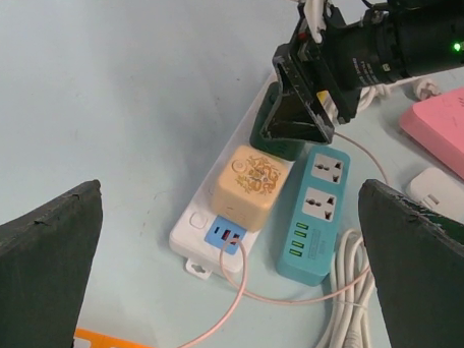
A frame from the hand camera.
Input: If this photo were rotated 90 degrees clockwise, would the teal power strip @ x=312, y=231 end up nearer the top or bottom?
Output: Bottom
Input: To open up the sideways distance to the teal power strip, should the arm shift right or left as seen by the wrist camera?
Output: Left
